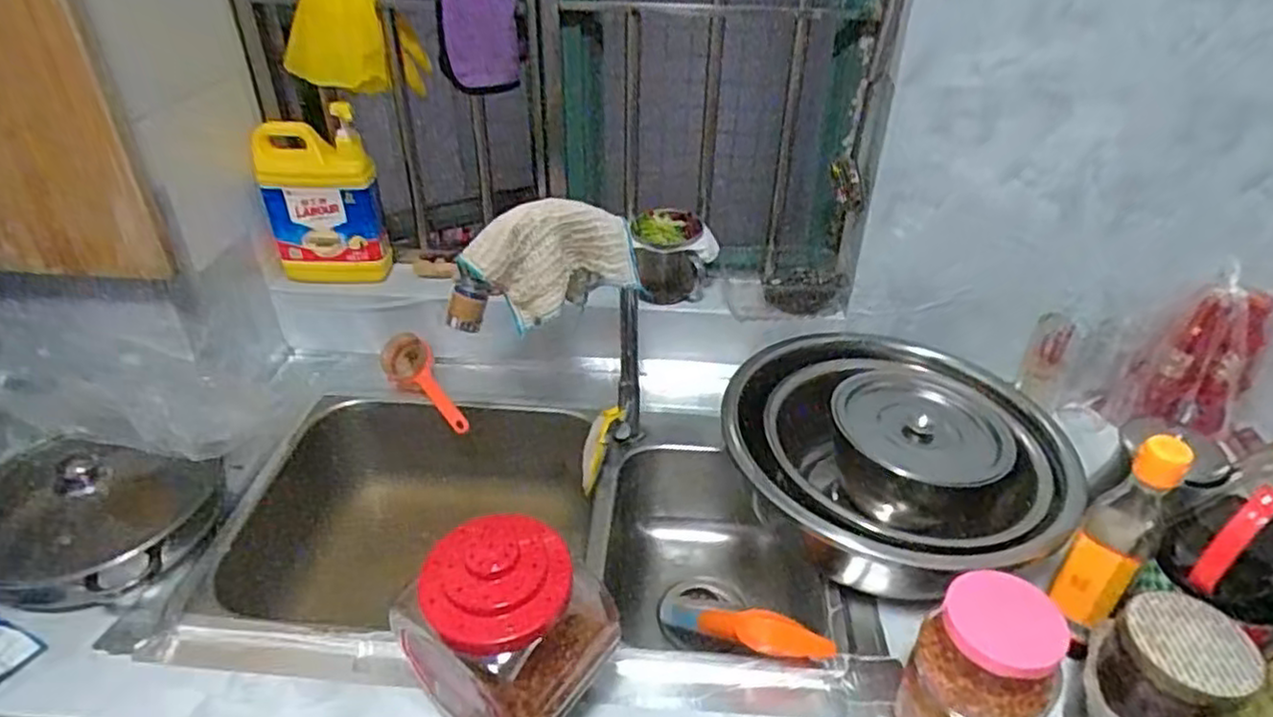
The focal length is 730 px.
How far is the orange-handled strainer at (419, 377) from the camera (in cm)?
106.5
